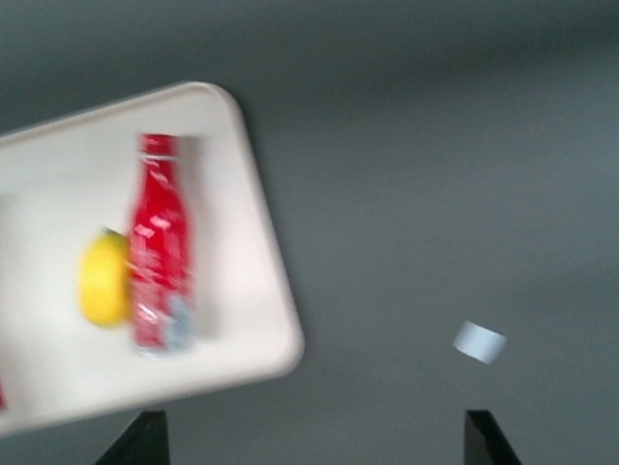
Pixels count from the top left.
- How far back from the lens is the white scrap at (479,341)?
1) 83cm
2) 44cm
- 2
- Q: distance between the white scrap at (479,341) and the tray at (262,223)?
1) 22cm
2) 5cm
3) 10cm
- 1
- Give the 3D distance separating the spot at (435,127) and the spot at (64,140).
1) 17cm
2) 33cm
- 2
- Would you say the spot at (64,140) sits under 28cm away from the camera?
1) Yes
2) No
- 2
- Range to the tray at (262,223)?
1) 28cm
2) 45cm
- 2
